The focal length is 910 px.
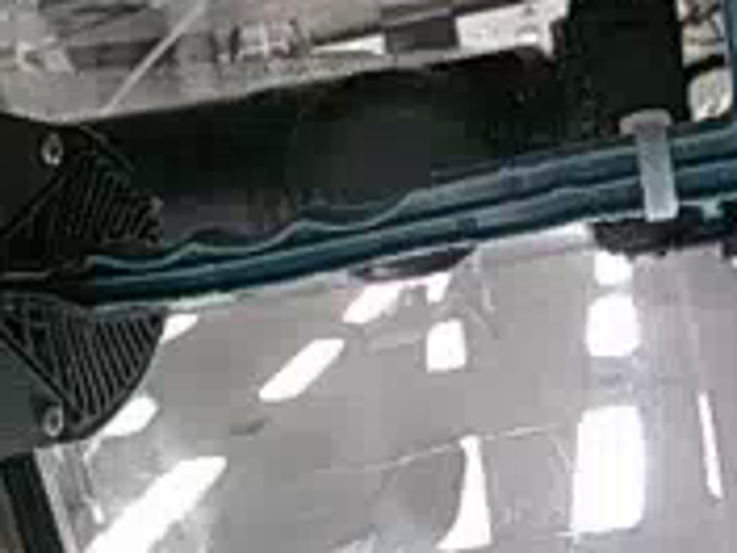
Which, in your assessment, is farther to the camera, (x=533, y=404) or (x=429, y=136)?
(x=533, y=404)

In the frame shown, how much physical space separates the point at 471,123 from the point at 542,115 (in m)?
0.03

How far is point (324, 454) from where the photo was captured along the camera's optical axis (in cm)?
64.9

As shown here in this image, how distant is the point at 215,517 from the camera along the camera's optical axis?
684 millimetres

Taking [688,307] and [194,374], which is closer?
[688,307]

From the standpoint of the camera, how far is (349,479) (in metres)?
0.65

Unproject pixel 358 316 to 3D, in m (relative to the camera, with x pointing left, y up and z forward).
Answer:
(0.006, -0.027, 0.622)

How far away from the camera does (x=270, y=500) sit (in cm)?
66.9

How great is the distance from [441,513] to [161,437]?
21.3cm

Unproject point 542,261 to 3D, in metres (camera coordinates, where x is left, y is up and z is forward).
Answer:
(-0.113, 0.010, 0.582)

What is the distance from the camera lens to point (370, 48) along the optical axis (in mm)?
584

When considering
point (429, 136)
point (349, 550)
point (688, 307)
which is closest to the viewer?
point (429, 136)

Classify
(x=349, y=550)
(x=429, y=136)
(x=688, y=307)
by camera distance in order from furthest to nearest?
(x=349, y=550) → (x=688, y=307) → (x=429, y=136)

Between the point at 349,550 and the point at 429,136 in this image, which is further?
the point at 349,550

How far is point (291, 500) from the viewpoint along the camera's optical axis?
26.16 inches

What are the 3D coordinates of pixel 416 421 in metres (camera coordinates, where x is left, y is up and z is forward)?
(-0.034, -0.099, 0.625)

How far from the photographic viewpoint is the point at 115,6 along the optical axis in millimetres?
628

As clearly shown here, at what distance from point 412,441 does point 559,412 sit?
0.10 metres

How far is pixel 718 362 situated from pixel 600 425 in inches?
3.41

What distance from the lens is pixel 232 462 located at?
0.67m

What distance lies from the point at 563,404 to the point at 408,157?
33.9cm

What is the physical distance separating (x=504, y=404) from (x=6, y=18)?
43.4cm

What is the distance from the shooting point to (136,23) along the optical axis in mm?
626
